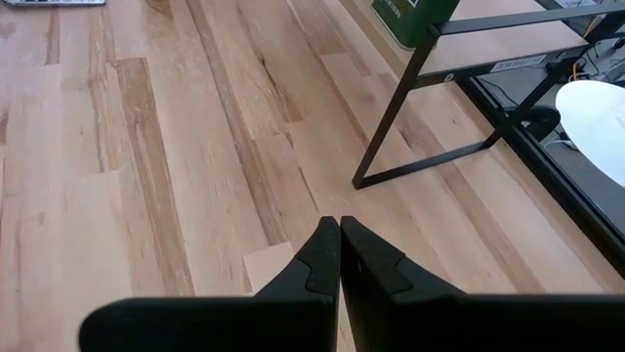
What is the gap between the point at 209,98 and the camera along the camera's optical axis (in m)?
0.370

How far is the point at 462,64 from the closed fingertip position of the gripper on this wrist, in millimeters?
185

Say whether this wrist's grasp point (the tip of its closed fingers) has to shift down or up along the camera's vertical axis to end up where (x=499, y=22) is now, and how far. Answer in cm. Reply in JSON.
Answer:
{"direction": "up", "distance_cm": 11.8}

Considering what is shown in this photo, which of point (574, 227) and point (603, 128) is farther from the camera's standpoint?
point (603, 128)

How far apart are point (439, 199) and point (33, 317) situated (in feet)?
1.209

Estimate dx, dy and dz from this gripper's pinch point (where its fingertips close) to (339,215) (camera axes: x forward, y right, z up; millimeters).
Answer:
(205, 18, -20)

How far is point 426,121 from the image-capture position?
410 millimetres

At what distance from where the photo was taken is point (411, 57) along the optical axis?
0.209m

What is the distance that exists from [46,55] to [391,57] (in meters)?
0.392

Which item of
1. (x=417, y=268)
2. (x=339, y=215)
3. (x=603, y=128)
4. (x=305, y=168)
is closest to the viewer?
(x=417, y=268)

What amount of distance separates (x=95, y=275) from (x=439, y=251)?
0.304 metres

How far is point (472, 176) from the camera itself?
1.224ft

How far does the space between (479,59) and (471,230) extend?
17.7cm

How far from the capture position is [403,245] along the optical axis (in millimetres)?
308

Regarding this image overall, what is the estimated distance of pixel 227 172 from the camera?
320 millimetres

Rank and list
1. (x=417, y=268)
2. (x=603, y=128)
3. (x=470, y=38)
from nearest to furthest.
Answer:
(x=417, y=268) → (x=470, y=38) → (x=603, y=128)

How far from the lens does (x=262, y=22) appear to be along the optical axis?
46.7 cm

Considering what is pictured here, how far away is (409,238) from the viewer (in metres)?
0.314

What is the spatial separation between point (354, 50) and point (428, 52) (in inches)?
11.52

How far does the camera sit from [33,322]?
0.744 ft

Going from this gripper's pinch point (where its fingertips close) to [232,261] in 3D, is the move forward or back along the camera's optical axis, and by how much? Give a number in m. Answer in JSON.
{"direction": "forward", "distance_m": 0.164}

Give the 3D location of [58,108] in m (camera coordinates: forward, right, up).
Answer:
(0.329, -0.263, 0.071)

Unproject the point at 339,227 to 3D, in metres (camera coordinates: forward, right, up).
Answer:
(0.095, 0.009, -0.015)

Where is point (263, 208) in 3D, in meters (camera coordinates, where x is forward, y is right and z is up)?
(0.305, -0.045, -0.031)

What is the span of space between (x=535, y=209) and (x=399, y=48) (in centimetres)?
26.9

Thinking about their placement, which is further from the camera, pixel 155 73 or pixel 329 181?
pixel 155 73
